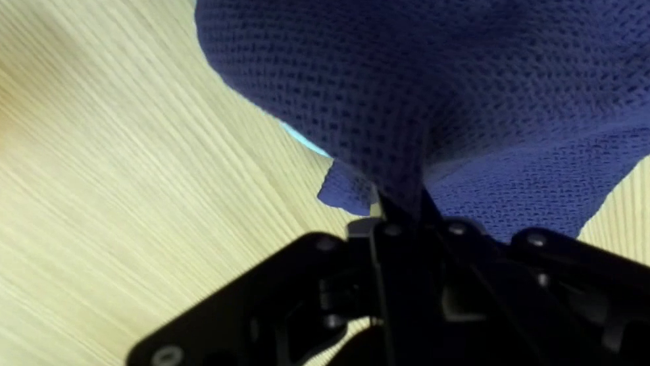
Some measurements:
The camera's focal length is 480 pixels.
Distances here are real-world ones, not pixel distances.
The distance from pixel x=97, y=203 to pixel x=79, y=345 is 178 millimetres.
The estimated depth of pixel x=109, y=187 from the camera is 306 millimetres.
From where the picture was taken, pixel x=355, y=116 is about 138 millimetres away.
